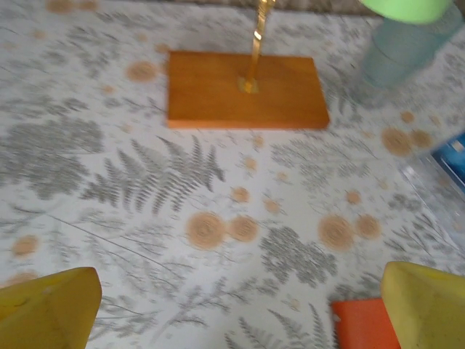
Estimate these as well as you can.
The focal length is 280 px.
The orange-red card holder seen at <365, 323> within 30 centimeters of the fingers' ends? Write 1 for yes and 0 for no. 1
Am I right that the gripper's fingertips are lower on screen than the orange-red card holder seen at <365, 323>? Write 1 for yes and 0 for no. 0
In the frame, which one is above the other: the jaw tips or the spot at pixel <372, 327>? the jaw tips
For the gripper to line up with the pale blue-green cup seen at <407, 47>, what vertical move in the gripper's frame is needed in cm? 6.3 centimeters up
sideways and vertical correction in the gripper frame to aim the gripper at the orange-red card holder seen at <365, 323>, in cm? 12.2 centimeters right; 17.2 centimeters down
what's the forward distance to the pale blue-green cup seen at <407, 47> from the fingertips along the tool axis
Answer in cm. about 28.1 centimeters
